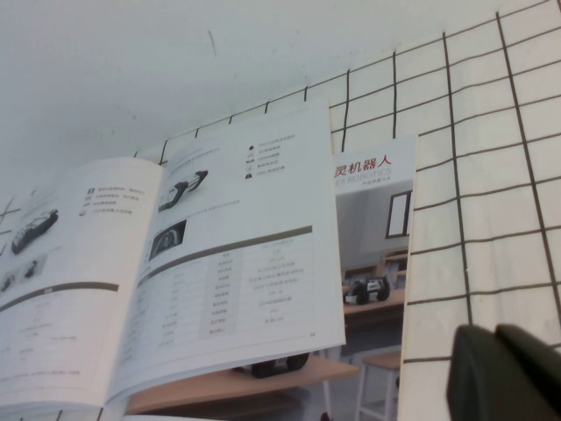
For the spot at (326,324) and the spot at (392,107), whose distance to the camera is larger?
the spot at (392,107)
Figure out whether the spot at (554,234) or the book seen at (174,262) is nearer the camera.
the spot at (554,234)
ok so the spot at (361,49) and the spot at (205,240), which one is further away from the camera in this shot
the spot at (361,49)
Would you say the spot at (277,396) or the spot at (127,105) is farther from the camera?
the spot at (127,105)
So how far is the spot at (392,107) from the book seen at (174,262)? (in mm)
250 millimeters
